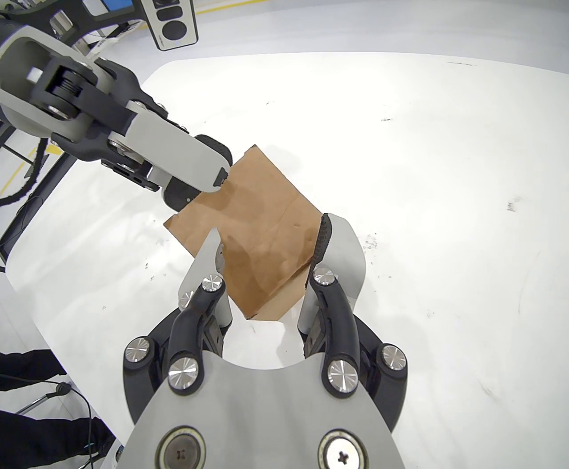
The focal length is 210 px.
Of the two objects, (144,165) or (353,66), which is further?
(353,66)

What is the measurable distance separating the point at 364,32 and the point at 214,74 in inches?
67.93

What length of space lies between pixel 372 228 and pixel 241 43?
2227mm

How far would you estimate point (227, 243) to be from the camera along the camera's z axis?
0.422 feet

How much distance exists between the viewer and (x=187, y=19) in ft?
0.442

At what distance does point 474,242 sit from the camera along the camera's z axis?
174 millimetres

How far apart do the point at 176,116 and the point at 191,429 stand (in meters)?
0.457

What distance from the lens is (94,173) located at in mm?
393

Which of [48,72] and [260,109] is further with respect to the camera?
[260,109]

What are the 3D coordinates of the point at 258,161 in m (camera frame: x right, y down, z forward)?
(-0.009, -0.044, 0.138)

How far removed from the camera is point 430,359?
0.152 meters

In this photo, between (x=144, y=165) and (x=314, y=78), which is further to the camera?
(x=314, y=78)

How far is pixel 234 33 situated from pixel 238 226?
249.4cm

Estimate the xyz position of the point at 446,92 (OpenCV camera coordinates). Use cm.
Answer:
(22.7, -17.6, 24.7)

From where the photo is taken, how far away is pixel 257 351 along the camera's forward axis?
0.192 metres

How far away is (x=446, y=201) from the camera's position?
0.195m

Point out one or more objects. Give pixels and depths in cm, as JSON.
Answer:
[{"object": "carton", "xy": [262, 221], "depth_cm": 13.0}]

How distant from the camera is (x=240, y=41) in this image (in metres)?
1.757
